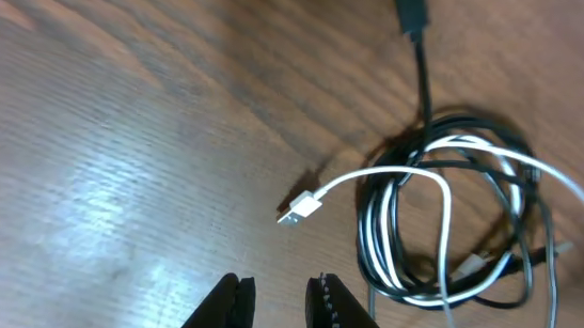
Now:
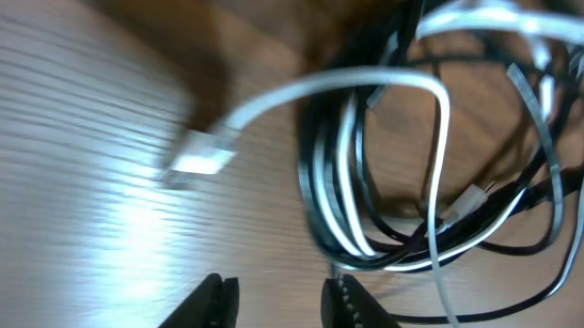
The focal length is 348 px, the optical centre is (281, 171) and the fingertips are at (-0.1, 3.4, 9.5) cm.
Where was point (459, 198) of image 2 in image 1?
[463, 262]
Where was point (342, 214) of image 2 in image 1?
[381, 255]
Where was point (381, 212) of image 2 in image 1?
[407, 263]
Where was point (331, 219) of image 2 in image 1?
[374, 256]
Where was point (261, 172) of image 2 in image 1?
[334, 223]
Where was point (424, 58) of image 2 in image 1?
[432, 162]
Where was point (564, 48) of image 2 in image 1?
[519, 165]
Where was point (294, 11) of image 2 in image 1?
[363, 134]
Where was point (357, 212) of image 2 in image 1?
[391, 255]
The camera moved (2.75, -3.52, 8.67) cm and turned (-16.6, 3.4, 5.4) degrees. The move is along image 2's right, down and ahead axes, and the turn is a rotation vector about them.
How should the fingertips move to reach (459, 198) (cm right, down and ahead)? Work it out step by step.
In image 1: (463, 262)
Lens distortion: small
Corrected for the turn = (463, 262) rotated by (16.6, -3.4, -5.4) degrees = (436, 143)
Parallax in y = 143 - 198 = -55 px
Pixels from centre = 143 - 171 = -28 px
Depth = (focal length × move down - pixels from centre × move ahead) / parallax = (348 × (-3.52) - (-28) × 8.67) / (-55) = (-1224.96 - (-242.76)) / (-55) = -982.2 / (-55) = 17.9 cm
Right of the camera = (x - centre x) × depth / focal length = (459 - 281) × 17.9 / 348 = 9.2 cm
Down from the camera = (y - centre y) × depth / focal length = (198 - 171) × 17.9 / 348 = 1.4 cm
From the fingertips = (right, down, depth) - fingertips = (9.2, 1.4, 17.9) - (-0.1, 3.4, 9.5) = (9.3, -2.0, 8.4) cm
Would closing now pinch that exact spot? no
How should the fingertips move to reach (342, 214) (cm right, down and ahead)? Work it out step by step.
In image 1: (381, 255)
Lens distortion: small
Corrected for the turn = (381, 255) rotated by (16.6, -3.4, -5.4) degrees = (359, 144)
Parallax in y = 144 - 214 = -70 px
Pixels from centre = 144 - 171 = -27 px
Depth = (focal length × move down - pixels from centre × move ahead) / parallax = (348 × (-3.52) - (-27) × 8.67) / (-70) = (-1224.96 - (-234.09)) / (-70) = -990.87 / (-70) = 14.2 cm
Right of the camera = (x - centre x) × depth / focal length = (342 - 281) × 14.2 / 348 = 2.5 cm
Down from the camera = (y - centre y) × depth / focal length = (214 - 171) × 14.2 / 348 = 1.8 cm
From the fingertips = (right, down, depth) - fingertips = (2.5, 1.8, 14.2) - (-0.1, 3.4, 9.5) = (2.6, -1.6, 4.7) cm
Would closing now pinch that exact spot? no
